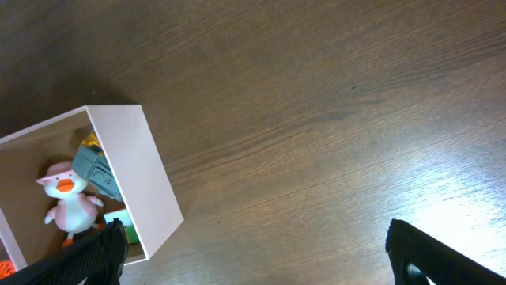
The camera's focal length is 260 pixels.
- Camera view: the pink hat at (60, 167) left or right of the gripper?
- Left
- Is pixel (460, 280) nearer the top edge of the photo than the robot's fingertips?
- No
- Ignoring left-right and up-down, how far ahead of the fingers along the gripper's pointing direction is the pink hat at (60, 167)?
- 24.5 cm
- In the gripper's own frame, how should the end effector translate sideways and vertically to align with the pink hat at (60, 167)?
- Left 27.7 cm, down 11.6 cm
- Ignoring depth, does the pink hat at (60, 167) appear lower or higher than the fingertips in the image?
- Higher
